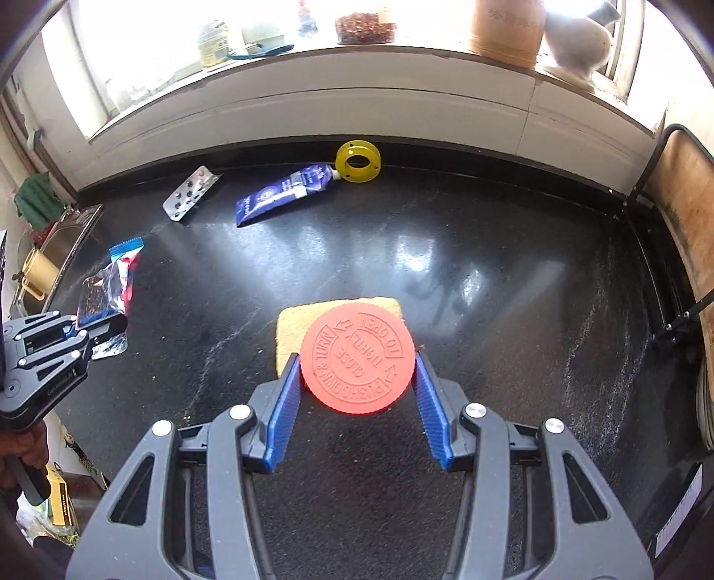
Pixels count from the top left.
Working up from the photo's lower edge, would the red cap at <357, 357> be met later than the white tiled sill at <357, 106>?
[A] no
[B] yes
A
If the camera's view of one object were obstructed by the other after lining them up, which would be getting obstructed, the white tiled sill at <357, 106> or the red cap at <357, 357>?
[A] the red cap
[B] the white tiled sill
B
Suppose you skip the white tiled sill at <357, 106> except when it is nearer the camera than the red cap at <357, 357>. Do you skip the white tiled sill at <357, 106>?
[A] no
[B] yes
B
